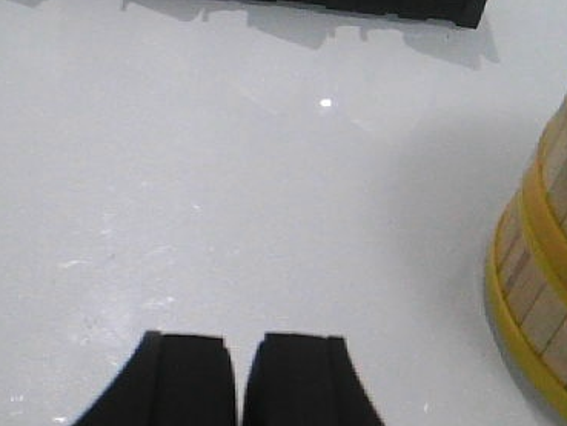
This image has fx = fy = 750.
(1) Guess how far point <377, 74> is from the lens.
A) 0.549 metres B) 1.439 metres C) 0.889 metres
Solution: A
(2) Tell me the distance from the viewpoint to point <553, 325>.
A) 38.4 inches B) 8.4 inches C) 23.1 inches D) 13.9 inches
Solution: D
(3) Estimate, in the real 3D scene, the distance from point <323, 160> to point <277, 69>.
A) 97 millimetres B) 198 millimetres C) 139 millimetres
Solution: A
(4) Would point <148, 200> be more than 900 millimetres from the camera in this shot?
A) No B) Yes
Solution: A
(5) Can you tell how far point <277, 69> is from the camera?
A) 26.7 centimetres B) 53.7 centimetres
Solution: B
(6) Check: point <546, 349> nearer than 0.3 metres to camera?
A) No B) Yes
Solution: A
